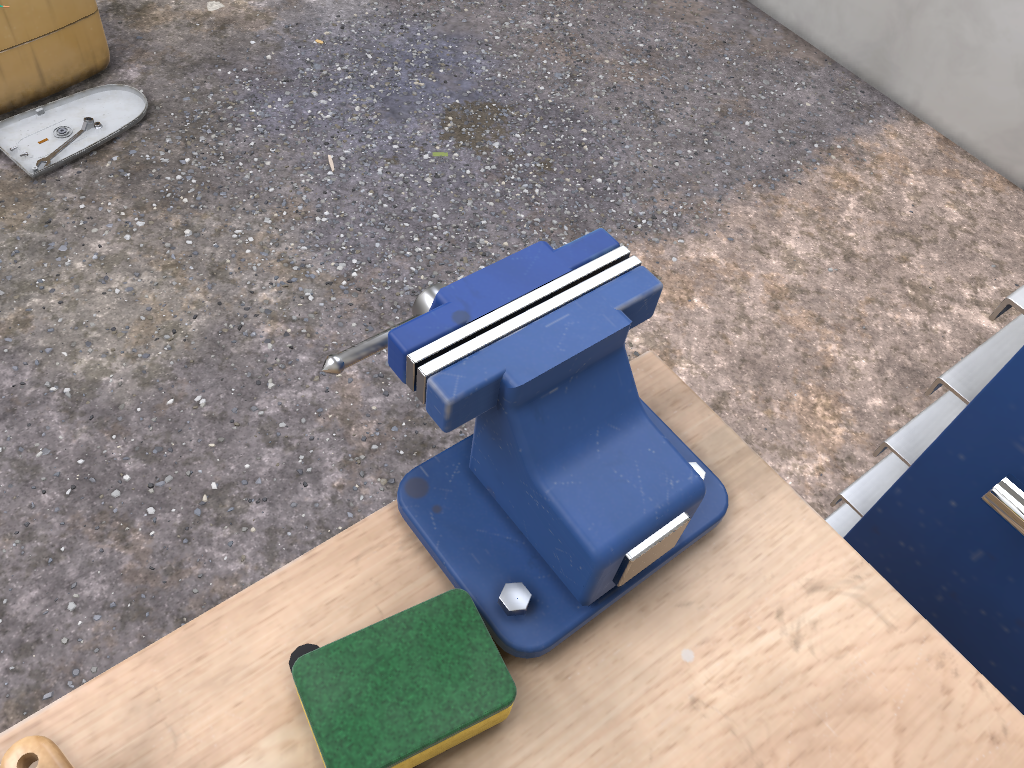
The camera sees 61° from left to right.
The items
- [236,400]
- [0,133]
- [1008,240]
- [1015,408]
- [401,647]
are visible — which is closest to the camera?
[401,647]

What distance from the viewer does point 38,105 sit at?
198.4 centimetres

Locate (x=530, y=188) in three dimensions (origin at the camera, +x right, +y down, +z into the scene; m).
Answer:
(0.043, -0.452, 2.002)

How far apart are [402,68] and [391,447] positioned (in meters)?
1.141

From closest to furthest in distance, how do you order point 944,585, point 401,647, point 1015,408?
point 401,647 → point 1015,408 → point 944,585

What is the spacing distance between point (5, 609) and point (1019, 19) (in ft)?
7.907

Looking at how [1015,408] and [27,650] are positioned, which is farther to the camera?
[27,650]

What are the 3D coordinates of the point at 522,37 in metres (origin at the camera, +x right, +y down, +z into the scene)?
(0.029, -0.945, 2.361)

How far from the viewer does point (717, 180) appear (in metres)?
2.095

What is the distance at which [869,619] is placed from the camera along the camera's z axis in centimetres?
49.7

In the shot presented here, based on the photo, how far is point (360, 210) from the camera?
189.7cm

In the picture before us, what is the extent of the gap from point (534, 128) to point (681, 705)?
1.858m

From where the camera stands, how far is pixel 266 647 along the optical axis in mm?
450

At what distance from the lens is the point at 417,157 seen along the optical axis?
2023 mm

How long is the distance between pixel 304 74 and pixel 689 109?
0.986m

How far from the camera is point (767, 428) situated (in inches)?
65.77

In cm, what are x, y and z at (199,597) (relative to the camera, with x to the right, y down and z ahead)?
(-48.9, 33.4, 135.4)

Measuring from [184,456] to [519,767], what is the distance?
121.1cm

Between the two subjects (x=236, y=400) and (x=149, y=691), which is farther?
(x=236, y=400)

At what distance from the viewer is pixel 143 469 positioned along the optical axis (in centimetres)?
147.3

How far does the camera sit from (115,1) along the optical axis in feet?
7.392

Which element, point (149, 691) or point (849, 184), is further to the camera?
point (849, 184)

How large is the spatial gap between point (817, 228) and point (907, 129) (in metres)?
0.537
